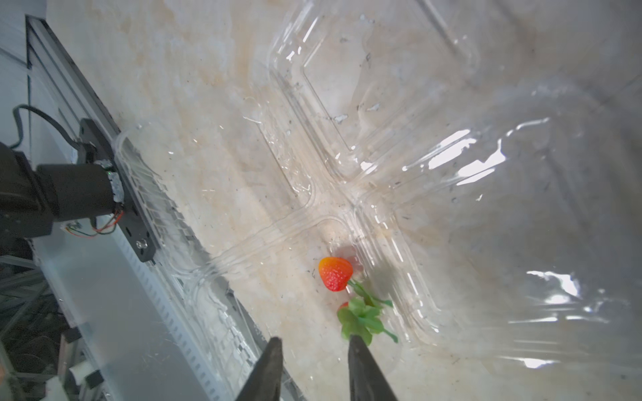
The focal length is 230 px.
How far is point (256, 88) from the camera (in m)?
0.174
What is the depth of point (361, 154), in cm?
14.4
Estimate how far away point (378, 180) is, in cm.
14.2
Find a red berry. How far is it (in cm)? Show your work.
Position in the image: (335, 273)
Edges: (335, 257), (335, 291)
Apparent size = 291 - 257 = 34 px
Actual size ≈ 2.1 cm
Depth = focal length * actual size / apparent size = 230 * 2.1 / 34 = 14.2 cm
